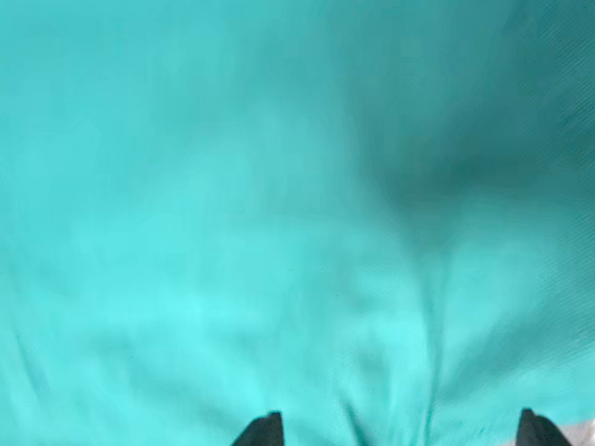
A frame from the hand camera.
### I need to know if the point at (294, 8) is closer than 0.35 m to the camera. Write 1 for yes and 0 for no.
1

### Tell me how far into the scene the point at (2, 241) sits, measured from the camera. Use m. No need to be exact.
0.21 m

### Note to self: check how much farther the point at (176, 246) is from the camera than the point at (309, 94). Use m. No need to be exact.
0.03 m

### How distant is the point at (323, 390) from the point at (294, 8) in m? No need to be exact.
0.14 m

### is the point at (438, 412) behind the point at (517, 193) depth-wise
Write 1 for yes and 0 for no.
1

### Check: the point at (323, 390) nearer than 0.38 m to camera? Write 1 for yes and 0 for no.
1

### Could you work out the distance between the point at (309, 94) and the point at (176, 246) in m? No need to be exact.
0.08 m

